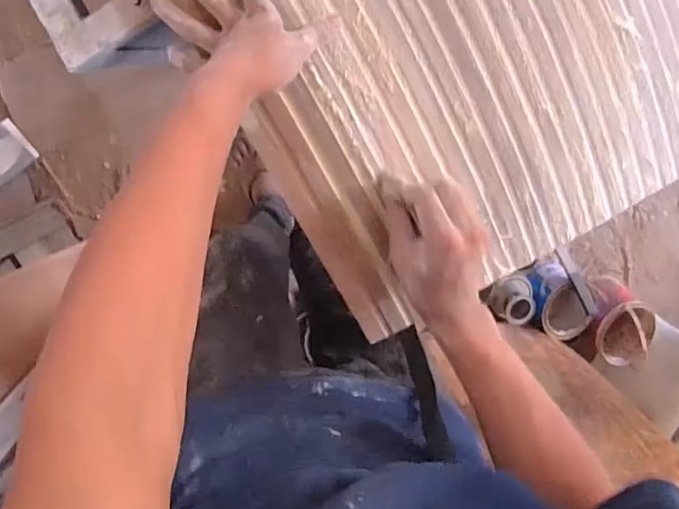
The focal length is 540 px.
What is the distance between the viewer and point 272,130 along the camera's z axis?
0.46 meters

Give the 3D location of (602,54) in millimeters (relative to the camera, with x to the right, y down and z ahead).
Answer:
(253, -190, 444)

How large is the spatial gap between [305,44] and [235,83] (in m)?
0.08

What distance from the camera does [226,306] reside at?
62.2 centimetres

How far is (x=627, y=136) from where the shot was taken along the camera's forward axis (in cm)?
47.5

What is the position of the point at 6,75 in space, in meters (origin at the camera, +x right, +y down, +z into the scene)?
(-0.808, -0.436, 1.072)

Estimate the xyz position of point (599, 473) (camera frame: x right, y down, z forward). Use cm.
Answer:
(19.9, 16.7, 35.2)

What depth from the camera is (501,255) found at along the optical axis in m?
0.51

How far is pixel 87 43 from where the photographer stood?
46.0 cm

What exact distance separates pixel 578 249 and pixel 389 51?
3.613ft

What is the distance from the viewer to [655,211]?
131.5cm

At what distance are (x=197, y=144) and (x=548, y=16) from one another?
345 millimetres

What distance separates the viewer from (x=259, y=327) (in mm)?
623

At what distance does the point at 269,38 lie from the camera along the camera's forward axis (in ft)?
1.19

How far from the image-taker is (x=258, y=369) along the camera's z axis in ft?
1.80

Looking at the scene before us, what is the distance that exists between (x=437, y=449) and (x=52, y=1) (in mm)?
578
